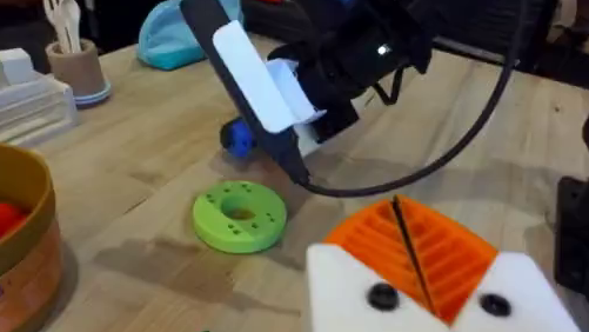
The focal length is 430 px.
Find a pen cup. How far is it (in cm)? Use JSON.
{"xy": [75, 66], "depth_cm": 53.1}
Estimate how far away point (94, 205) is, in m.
0.417
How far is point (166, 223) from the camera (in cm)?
40.7
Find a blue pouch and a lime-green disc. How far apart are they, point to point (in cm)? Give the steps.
Blue pouch: pixel (169, 50), depth ≈ 66.8 cm
Lime-green disc: pixel (238, 208), depth ≈ 42.2 cm
Difference in the image plane ≈ 27.4 cm
Depth difference = 66.8 − 42.2 = 24.6 cm
Total distance = √(difference in the image plane² + depth difference²) = √(27.4² + 24.6²) = 36.8 cm
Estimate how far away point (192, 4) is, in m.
0.289
